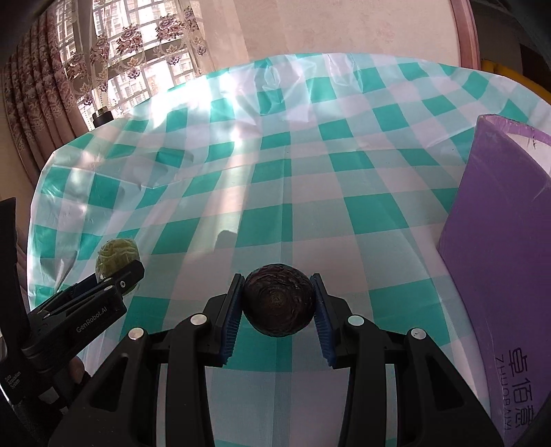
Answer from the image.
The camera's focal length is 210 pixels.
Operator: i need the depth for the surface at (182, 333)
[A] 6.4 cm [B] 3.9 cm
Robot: [A]
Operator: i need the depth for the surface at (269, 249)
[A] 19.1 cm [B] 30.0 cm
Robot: [A]
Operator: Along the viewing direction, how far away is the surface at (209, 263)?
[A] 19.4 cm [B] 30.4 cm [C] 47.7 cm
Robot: [A]
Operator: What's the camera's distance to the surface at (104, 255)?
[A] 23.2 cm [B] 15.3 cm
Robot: [B]
